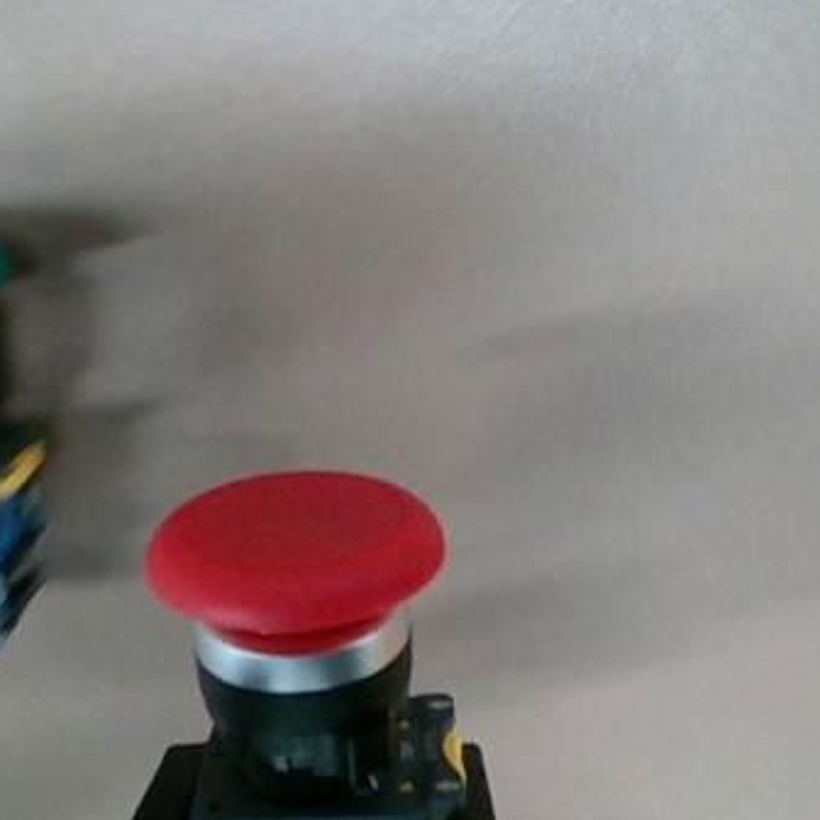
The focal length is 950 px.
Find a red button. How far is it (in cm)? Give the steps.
Pixel: (284, 560)
Edges: (147, 562), (440, 562)
Apparent size = 440 - 147 = 293 px
Physical size ~ 3.9 cm
Distance from the camera = focal length * physical size / apparent size = 950 * 3.9 / 293 = 12.6 cm
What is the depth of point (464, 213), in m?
0.18
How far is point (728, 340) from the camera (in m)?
0.19
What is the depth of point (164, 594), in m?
0.12
